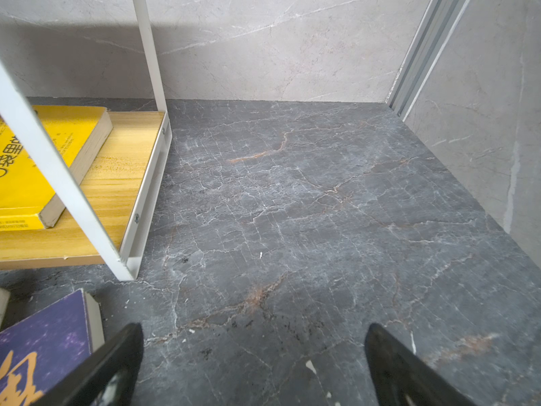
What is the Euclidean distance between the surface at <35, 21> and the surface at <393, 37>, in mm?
557 mm

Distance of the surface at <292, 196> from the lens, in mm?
263 mm

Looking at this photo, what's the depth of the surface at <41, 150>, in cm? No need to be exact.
9 cm

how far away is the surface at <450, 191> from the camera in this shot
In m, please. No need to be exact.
0.30 m

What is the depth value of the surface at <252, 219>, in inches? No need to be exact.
9 in

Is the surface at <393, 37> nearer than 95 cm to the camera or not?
yep

